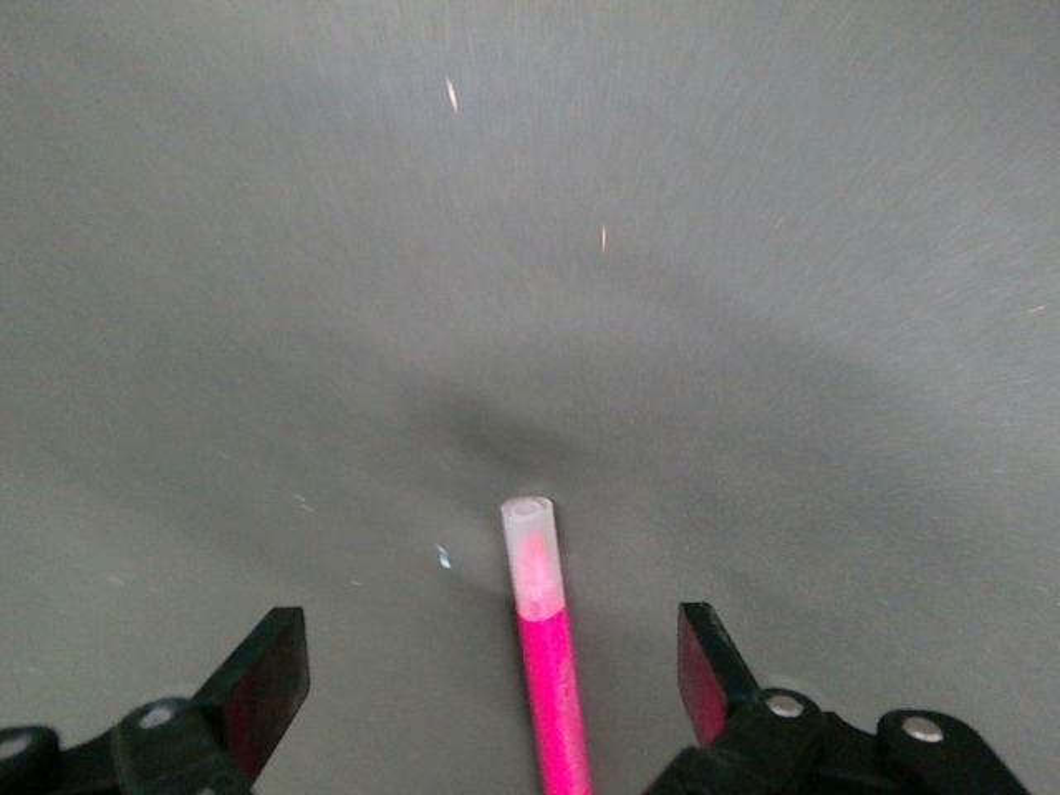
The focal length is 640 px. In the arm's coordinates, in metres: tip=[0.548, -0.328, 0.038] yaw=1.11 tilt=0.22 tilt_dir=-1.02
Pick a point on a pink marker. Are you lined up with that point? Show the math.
Pink marker: pixel (547, 655)
Where the gripper would land: (514, 577)
Gap right in the picture ≈ 0.009 m
Gap up in the picture ≈ -0.028 m
Picture right, in the arm's axes = (cos(yaw), sin(yaw)) = (cos(1.11), sin(1.11)) = (0.445, 0.896)
Picture up, in the arm's axes = (-sin(yaw), cos(yaw)) = (-0.896, 0.445)
Move = gap right · picture right + gap up · picture up = 0.009 · (0.445, 0.896) + (-0.028) · (-0.896, 0.445) = (0.029, -0.004) m
New position = tip + move = (0.548, -0.328) + (0.029, -0.004) = (0.577, -0.332) m
Length of the move = √(0.029² + (-0.004)²) = 0.029 m
Lined up (within 0.02 m)? 0.029 ≥ 0.02, so no
